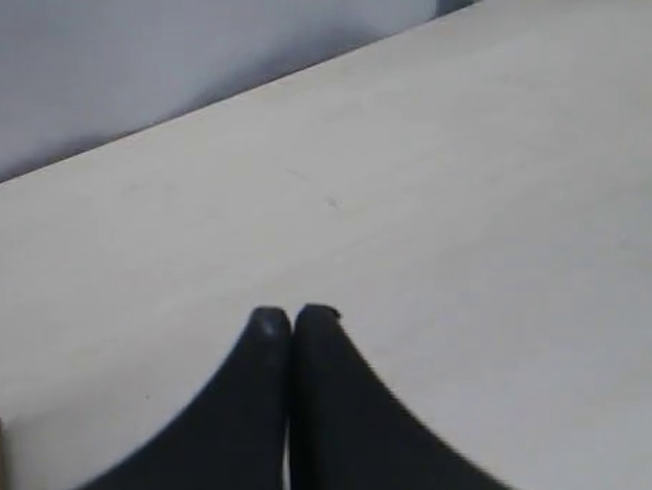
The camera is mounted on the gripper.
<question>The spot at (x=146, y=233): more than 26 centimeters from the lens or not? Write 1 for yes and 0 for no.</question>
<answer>1</answer>
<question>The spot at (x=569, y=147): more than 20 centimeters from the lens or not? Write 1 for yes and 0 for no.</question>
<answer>1</answer>
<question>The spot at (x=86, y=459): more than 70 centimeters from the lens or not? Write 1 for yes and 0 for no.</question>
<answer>0</answer>
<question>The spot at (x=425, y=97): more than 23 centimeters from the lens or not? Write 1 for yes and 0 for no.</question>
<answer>1</answer>
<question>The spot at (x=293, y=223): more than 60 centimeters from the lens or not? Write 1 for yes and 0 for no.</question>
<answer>0</answer>
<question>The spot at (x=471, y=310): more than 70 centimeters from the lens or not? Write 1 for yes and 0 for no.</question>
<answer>0</answer>
